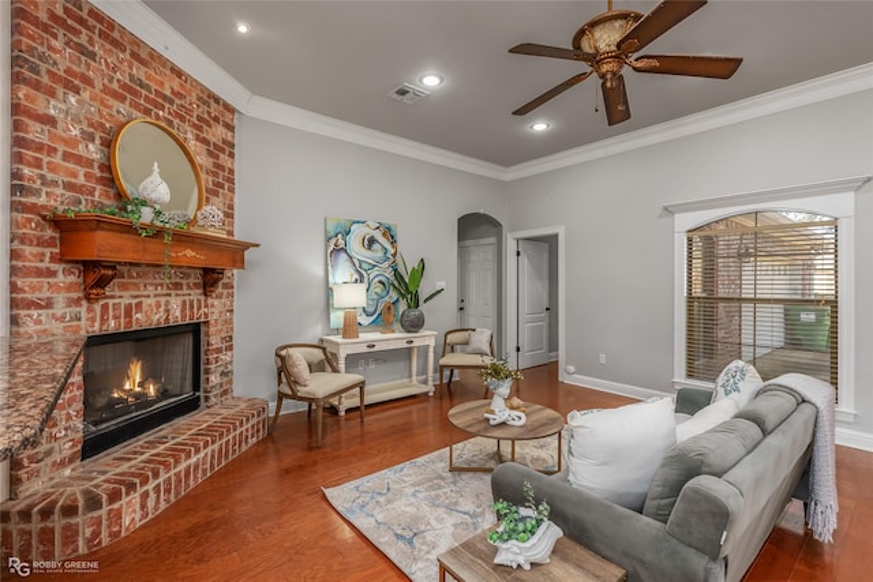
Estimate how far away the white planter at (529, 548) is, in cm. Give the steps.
Edges: (493, 563), (562, 531)
True size ~ 23.6 cm
Size in the image = sqrt((562 - 493)**2 + (563 - 531)**2) = 76 px
Focal length ~ 400 px
Depth = focal length * true size / size in the image = 400 * 23.6 / 76 = 124.2 cm
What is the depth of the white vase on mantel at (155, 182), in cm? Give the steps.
Edges: (158, 164), (138, 196)
True size ~ 23.4 cm
Size in the image = sqrt((158 - 138)**2 + (196 - 164)**2) = 38 px
Depth = focal length * true size / size in the image = 400 * 23.4 / 38 = 246.3 cm
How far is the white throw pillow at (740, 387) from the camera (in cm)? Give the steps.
Edges: (751, 364), (714, 403)
True size ~ 30.2 cm
Size in the image = sqrt((751 - 714)**2 + (403 - 364)**2) = 54 px
Depth = focal length * true size / size in the image = 400 * 30.2 / 54 = 223.7 cm
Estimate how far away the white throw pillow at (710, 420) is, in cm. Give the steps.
Edges: (676, 435), (736, 402)
True size ~ 30.2 cm
Size in the image = sqrt((736 - 676)**2 + (435 - 402)**2) = 68 px
Depth = focal length * true size / size in the image = 400 * 30.2 / 68 = 177.6 cm
